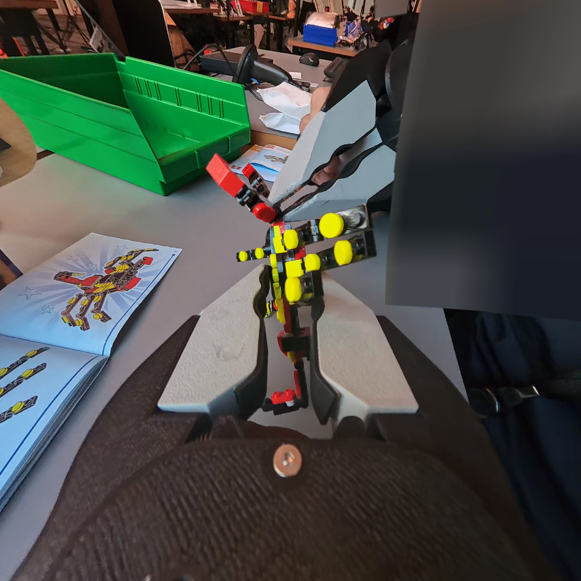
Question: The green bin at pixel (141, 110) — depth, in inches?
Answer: 18.9 in.

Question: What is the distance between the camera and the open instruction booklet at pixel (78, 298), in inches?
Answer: 8.0 in.

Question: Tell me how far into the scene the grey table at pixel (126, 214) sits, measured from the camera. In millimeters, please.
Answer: 303 mm.

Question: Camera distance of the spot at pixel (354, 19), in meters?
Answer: 2.527 m.

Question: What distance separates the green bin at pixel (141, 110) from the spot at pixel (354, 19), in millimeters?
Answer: 3336 mm.

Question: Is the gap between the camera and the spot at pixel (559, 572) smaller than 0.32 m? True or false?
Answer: True.

